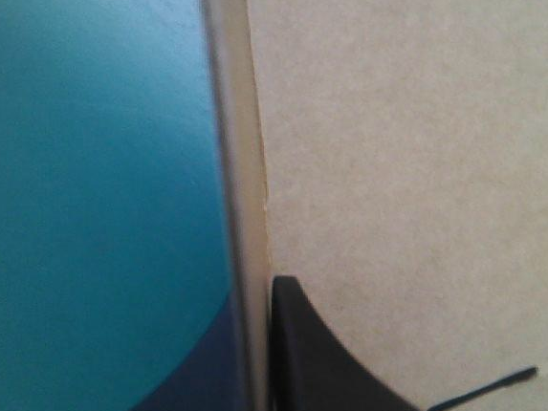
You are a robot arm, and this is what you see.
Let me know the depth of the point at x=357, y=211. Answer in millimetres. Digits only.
273
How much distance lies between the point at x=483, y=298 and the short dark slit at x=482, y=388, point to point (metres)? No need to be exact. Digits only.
0.05
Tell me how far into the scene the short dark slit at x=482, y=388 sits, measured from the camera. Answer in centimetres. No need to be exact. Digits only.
27
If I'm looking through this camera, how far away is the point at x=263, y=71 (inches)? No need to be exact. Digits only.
11
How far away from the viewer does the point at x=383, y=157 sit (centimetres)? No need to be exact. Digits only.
27
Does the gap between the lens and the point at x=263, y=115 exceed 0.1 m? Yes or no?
yes
